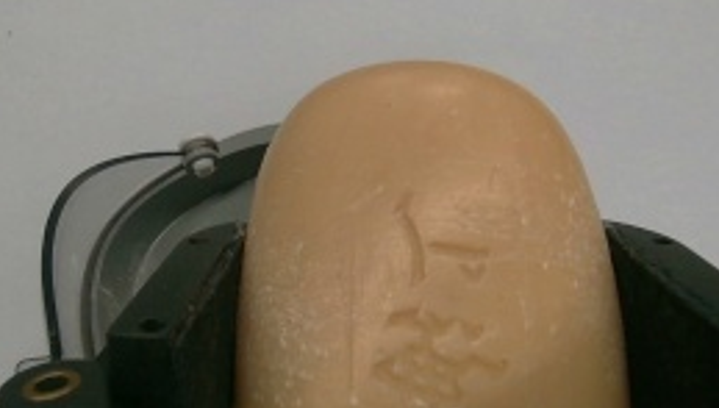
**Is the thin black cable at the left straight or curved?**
Curved

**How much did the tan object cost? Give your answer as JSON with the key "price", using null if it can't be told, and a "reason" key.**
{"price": null, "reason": "The photo doesn't show what it cost."}

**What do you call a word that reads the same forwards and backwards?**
A palindrome

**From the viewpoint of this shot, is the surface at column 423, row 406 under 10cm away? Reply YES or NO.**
YES

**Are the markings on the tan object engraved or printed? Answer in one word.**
Engraved

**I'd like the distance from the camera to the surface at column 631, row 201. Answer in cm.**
Approx. 21cm

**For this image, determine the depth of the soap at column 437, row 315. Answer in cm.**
Approx. 7cm

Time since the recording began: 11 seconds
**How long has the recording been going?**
The recording has been going for 11 seconds.

